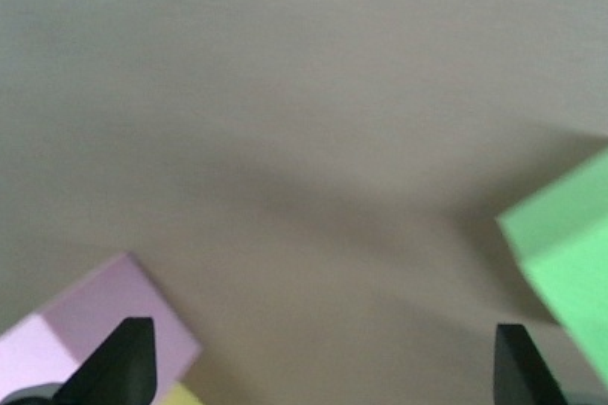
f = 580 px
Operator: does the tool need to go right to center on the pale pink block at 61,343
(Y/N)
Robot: N
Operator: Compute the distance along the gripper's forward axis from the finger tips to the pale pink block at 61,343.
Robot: About 5 cm, forward only.
